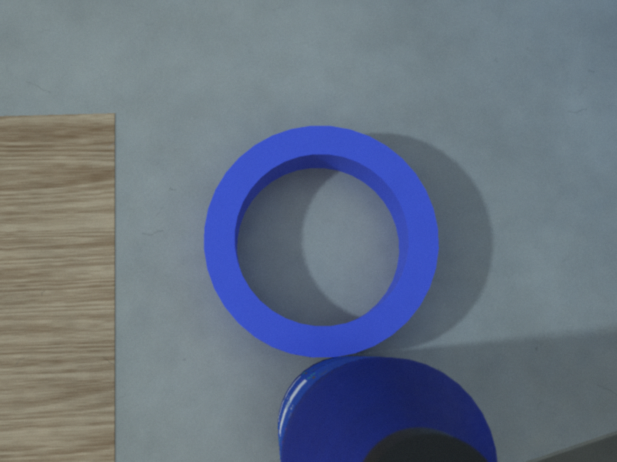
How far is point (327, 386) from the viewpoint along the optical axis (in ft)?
0.65

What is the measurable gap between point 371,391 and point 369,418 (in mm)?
11

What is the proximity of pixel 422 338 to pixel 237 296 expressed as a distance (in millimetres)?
89

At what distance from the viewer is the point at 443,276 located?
0.33 metres

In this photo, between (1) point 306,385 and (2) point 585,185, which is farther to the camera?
(2) point 585,185

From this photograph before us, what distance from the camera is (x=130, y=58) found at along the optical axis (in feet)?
1.12

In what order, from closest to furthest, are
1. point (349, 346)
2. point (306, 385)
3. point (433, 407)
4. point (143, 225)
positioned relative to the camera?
point (433, 407) < point (306, 385) < point (349, 346) < point (143, 225)

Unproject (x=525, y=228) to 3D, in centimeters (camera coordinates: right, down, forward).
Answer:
(10.4, -0.1, 33.8)

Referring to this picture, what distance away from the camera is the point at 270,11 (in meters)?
0.35

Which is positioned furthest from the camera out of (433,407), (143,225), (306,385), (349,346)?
(143,225)

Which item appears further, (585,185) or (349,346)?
(585,185)

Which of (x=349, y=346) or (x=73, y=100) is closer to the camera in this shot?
(x=349, y=346)

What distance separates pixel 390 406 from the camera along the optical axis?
0.18 meters

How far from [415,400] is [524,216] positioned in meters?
0.18

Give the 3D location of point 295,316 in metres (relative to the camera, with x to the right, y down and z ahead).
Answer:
(-0.006, 0.039, 0.325)

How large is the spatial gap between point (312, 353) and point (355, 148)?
92 millimetres

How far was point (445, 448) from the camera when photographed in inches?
5.82

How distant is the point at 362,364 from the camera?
0.659 ft

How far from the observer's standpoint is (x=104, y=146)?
334mm

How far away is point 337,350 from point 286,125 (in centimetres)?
11.2

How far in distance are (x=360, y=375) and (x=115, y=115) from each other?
20.1cm

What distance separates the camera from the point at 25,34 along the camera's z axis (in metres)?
0.34

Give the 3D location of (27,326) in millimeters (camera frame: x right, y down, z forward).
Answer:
(-126, 43, 318)
